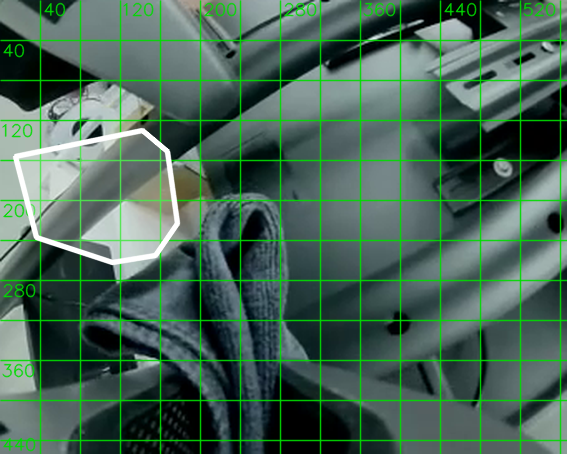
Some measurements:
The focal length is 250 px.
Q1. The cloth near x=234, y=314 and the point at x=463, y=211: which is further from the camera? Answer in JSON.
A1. {"answer": "point at x=463, y=211"}

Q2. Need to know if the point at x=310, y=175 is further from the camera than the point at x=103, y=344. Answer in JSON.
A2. {"answer": true}

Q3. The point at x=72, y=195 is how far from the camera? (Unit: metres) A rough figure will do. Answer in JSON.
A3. {"answer_m": 0.20}

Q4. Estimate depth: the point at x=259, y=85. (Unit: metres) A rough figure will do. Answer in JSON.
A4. {"answer_m": 0.19}

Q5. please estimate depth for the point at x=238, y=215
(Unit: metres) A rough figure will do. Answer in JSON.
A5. {"answer_m": 0.09}

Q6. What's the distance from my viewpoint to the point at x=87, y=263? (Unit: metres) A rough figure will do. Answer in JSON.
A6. {"answer_m": 0.44}

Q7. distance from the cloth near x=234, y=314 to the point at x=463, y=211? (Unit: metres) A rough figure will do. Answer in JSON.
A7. {"answer_m": 0.20}

